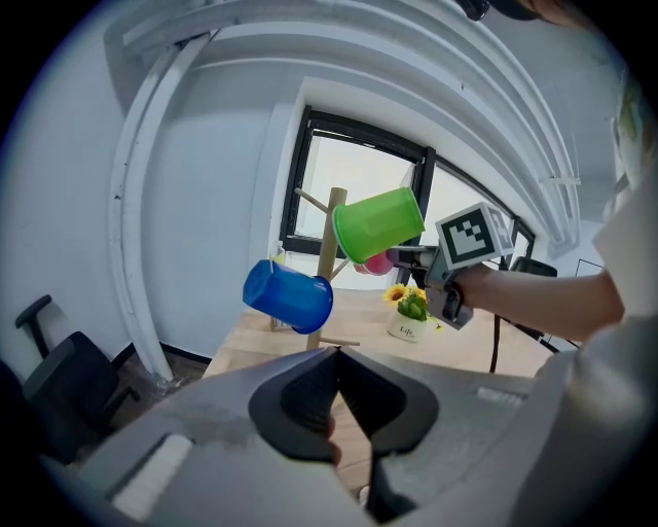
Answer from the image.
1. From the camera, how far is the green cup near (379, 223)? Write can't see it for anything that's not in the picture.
around 0.134 metres
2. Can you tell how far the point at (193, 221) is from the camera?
around 0.597 metres
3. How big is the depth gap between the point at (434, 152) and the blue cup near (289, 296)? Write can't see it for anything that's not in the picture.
around 0.746 metres
